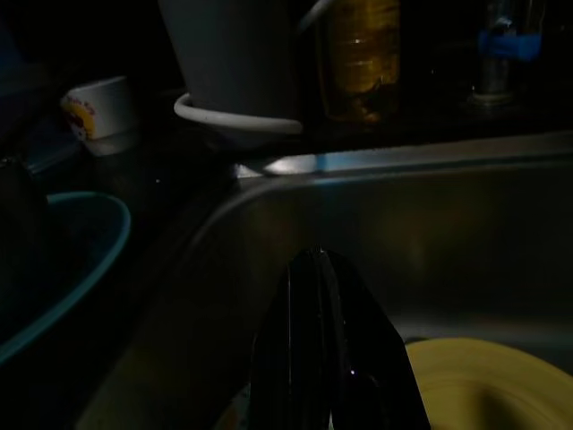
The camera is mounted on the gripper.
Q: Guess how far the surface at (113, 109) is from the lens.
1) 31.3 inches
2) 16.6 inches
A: 2) 16.6 inches
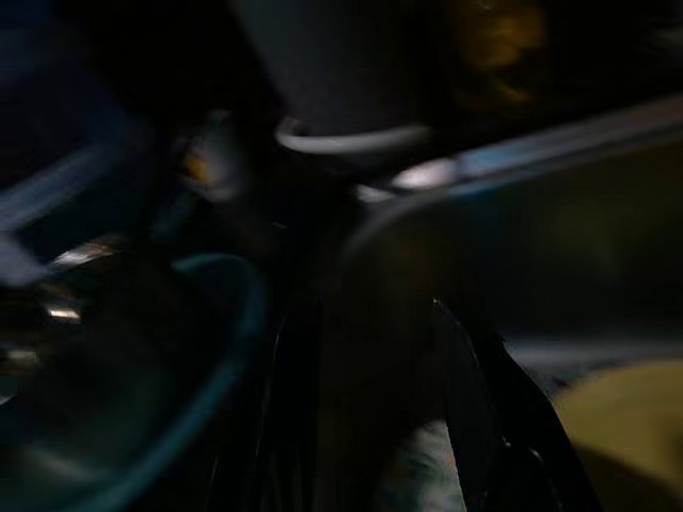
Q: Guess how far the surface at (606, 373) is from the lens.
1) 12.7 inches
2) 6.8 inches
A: 1) 12.7 inches
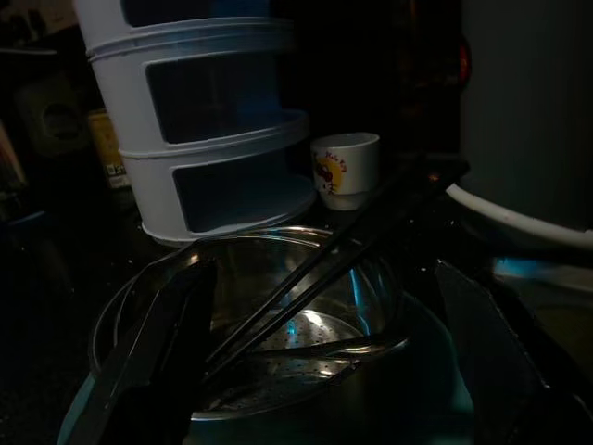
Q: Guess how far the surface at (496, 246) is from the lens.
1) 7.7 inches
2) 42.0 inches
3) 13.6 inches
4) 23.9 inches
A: 3) 13.6 inches
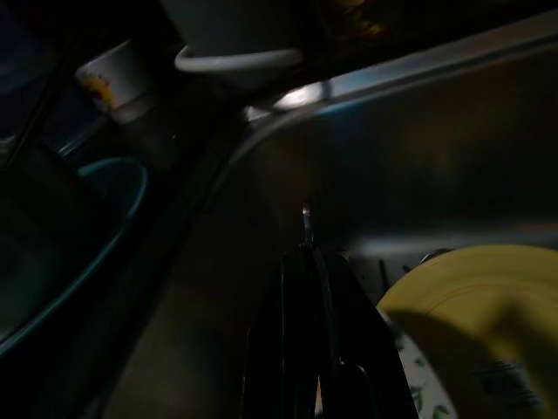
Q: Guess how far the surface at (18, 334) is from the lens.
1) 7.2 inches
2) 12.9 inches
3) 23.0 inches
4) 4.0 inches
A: 1) 7.2 inches
